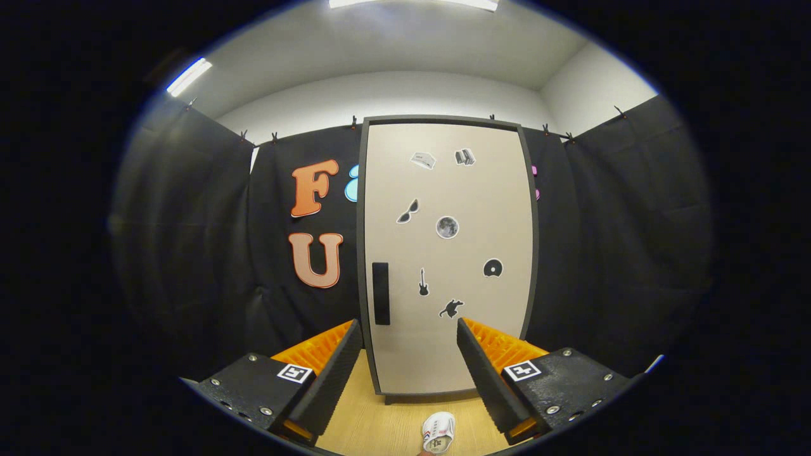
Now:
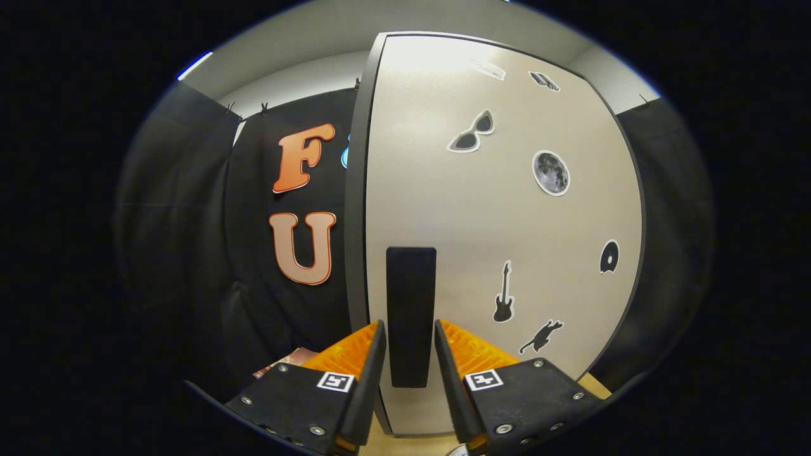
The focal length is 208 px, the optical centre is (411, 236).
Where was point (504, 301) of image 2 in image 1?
[423, 285]
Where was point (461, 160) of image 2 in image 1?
[401, 227]
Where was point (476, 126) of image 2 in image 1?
[410, 209]
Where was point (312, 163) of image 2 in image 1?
[322, 194]
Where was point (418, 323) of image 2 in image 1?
[384, 294]
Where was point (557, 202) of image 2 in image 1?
[450, 241]
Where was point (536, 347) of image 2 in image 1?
[449, 314]
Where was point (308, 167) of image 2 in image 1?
[319, 197]
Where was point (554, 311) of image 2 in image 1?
[455, 295]
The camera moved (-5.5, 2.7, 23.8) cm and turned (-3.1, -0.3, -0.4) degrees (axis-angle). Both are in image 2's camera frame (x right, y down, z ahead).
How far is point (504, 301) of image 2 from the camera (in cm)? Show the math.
Match in image 1: (423, 285)
Lens distortion: too large to triangulate
Depth ~ 15.9 cm
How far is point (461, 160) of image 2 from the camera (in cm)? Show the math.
Match in image 1: (401, 227)
Lens distortion: too large to triangulate
Depth ~ 15.4 cm
